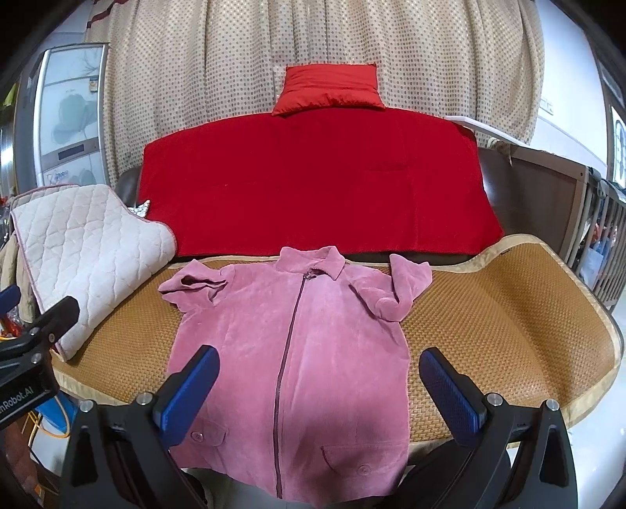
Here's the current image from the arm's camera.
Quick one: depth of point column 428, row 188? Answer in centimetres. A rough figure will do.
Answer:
About 74cm.
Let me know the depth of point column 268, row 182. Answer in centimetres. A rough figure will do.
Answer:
About 79cm.
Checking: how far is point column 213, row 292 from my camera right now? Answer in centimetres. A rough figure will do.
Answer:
About 50cm.
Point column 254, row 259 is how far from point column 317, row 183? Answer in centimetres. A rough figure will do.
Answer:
About 33cm.
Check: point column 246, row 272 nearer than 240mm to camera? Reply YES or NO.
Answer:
NO.
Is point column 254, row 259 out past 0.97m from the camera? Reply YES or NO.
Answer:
NO.
